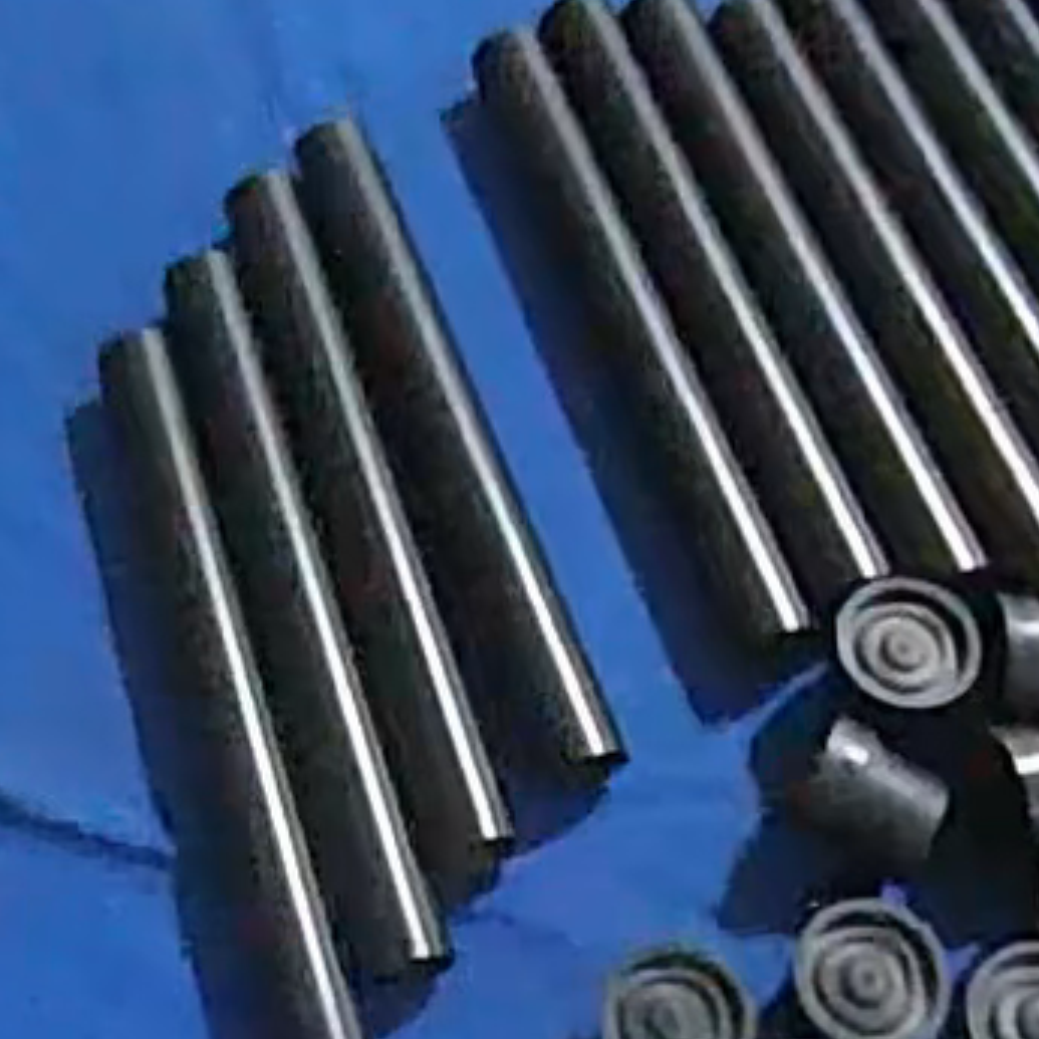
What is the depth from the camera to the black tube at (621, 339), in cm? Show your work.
Edges: (492, 37), (782, 648)
True span across the view ≈ 19.8 cm
Span in the image = √((782 - 492)² + (648 - 37)²) = 676 px
Focal length ≈ 1830 px
Depth = focal length · true span / span in the image = 1830 · 19.8 / 676 = 53.6 cm
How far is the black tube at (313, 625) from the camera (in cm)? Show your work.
Edges: (176, 269), (408, 981)
True span across the view ≈ 20.4 cm
Span in the image = √((408 - 176)² + (981 - 269)²) = 749 px
Depth = focal length · true span / span in the image = 1830 · 20.4 / 749 = 49.8 cm
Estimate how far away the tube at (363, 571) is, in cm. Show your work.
Edges: (246, 182), (480, 879)
True span across the view ≈ 20.6 cm
Span in the image = √((480 - 246)² + (879 - 182)²) = 735 px
Depth = focal length · true span / span in the image = 1830 · 20.6 / 735 = 51.3 cm
